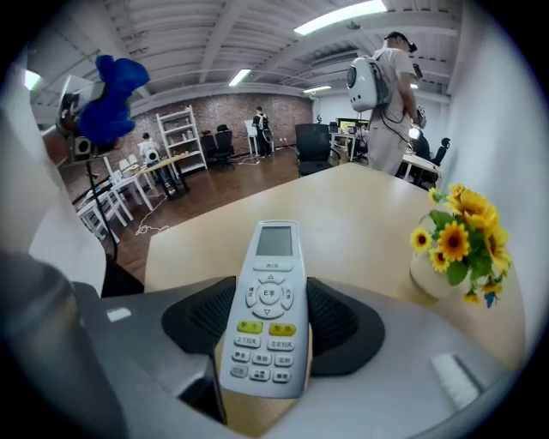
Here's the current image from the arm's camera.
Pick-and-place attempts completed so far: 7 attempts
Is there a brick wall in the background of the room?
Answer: Yes, there is.
What's the camera's distance to the white remote control near column 268, row 313? Answer in a sentence.
Answer: The camera is separated from the white remote control near column 268, row 313 by 7.4 cm.
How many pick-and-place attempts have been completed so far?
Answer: Seven pick-and-place attempts have been completed so far.
Farther one, pixel column 250, row 162 or pixel column 320, row 312? Answer in a sentence.
Answer: For pixel column 250, row 162 versus pixel column 320, row 312, the deeper object is pixel column 250, row 162.
With pixel column 262, row 315 as zero, what's the depth of pixel column 183, row 142? Answer in a sentence.
Answer: The depth offset of pixel column 183, row 142 relative to pixel column 262, row 315 is 295.2 cm.
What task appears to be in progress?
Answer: The gripper appears to be picking up or moving a handheld controller with buttons and a small screen.
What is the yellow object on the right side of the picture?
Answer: A bunch of yellow flowers
Do you think pixel column 198, row 207 or pixel column 273, row 107 is closer to the camera? Answer in a sentence.
Answer: Depth-wise, of pixel column 198, row 207 and pixel column 273, row 107, the nearer is pixel column 198, row 207.
